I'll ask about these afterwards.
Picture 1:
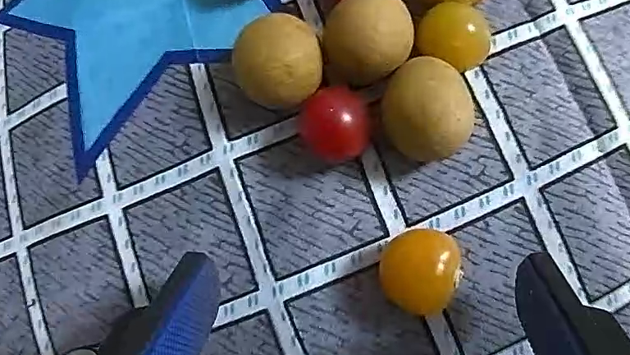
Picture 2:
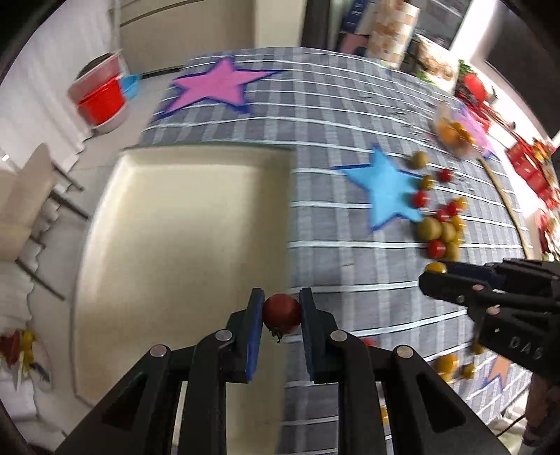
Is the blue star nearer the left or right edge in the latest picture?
right
